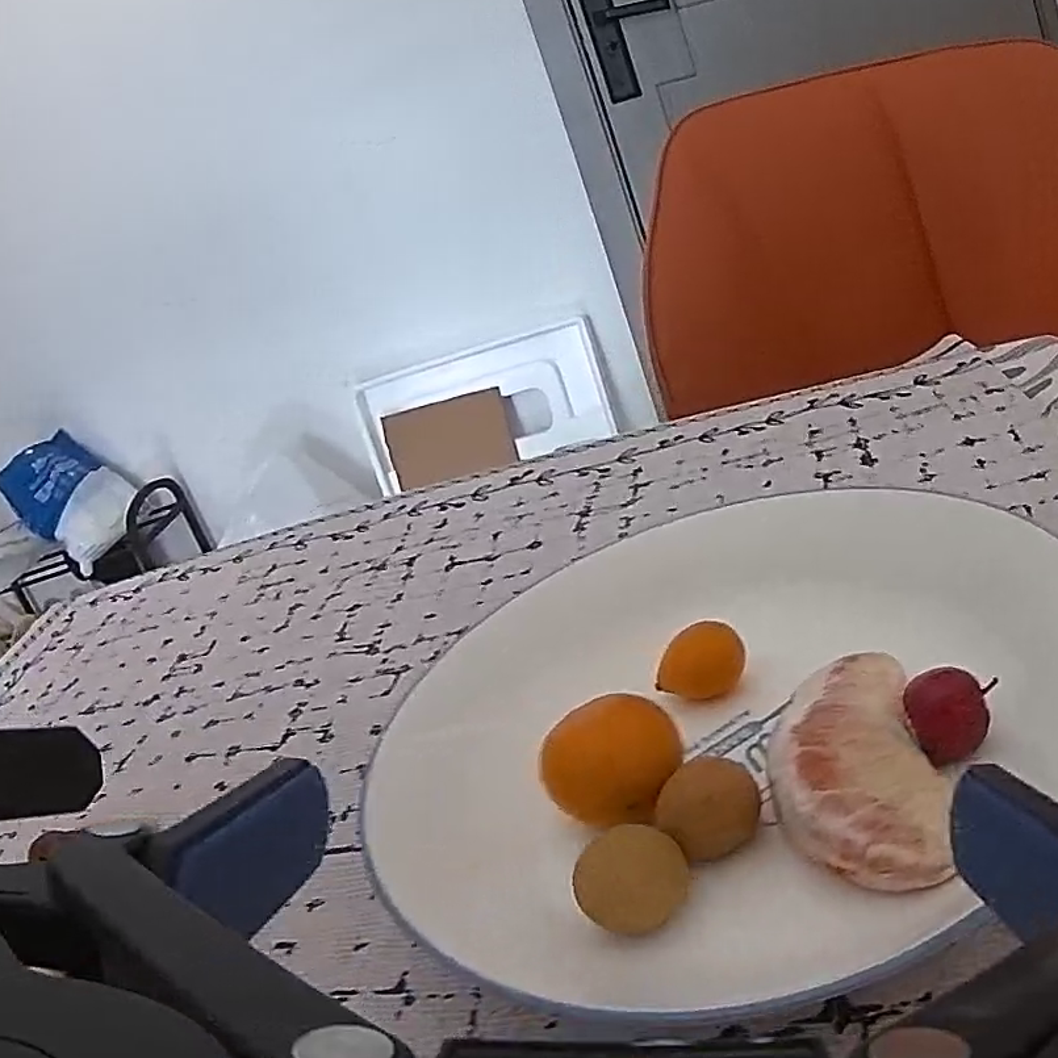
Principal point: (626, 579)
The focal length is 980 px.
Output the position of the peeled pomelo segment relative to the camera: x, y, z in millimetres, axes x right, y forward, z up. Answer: (54, 223, -62)
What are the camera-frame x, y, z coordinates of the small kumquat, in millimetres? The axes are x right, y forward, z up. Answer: (20, 298, -38)
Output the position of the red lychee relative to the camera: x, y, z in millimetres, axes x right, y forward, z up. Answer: (79, 239, -44)
